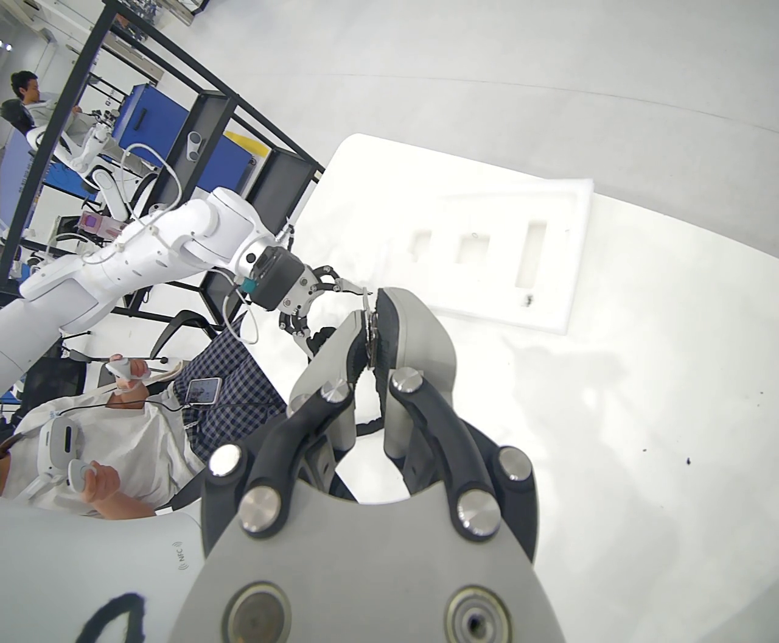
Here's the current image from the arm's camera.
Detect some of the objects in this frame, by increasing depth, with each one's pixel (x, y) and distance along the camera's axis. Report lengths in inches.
- white foam tray: [512, 255], 16.4 in
- smartphone: [205, 391], 32.7 in
- black office chair: [191, 318], 38.0 in
- blue cabinet: [148, 116], 58.6 in

